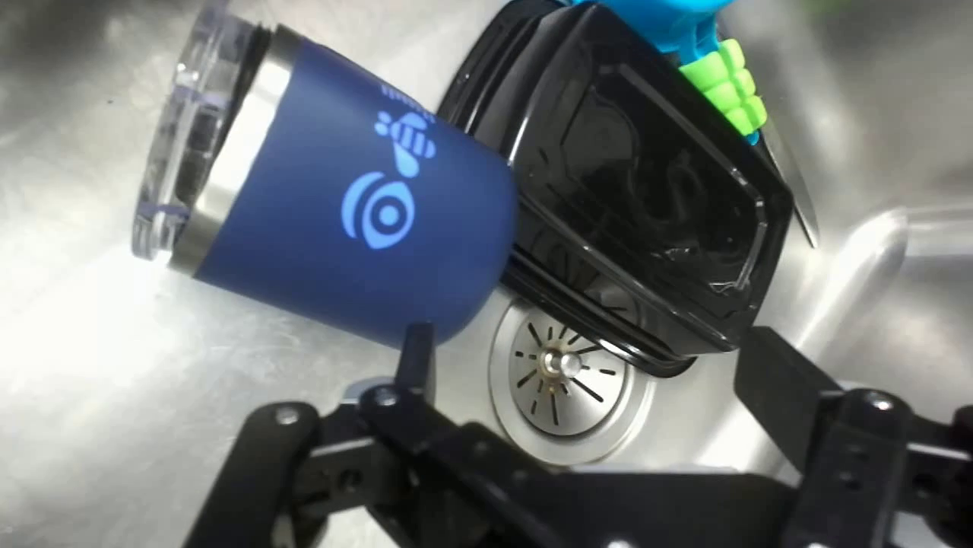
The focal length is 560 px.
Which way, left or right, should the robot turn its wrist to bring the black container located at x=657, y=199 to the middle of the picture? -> right
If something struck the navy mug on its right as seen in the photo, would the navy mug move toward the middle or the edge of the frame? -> the edge
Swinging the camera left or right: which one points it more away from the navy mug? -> right
